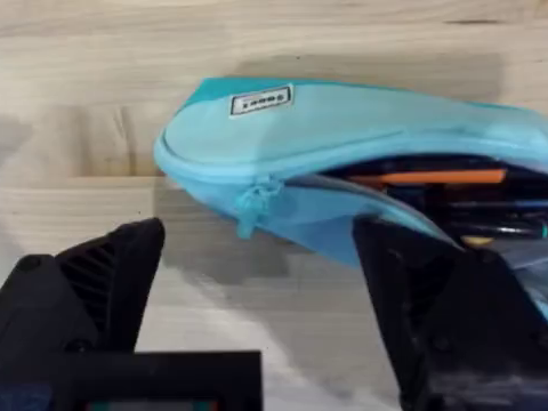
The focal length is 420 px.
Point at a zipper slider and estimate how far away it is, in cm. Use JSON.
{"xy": [254, 200], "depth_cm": 19.3}
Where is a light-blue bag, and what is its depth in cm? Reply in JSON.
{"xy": [262, 131], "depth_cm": 19.7}
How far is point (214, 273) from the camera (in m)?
0.285
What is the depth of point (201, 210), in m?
0.278
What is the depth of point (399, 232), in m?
0.142
